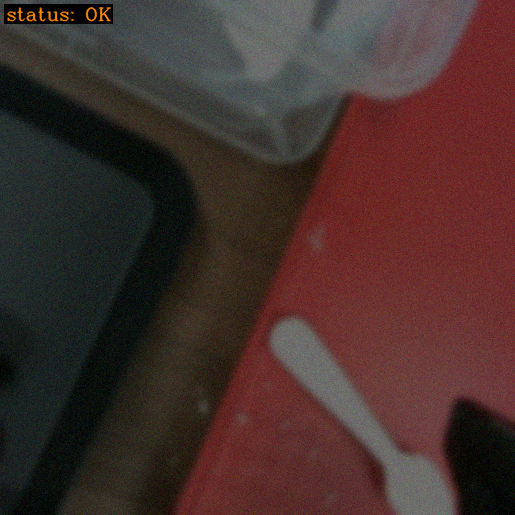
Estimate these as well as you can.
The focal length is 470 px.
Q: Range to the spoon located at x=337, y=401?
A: About 24.6 centimeters
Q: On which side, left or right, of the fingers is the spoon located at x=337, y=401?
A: Right
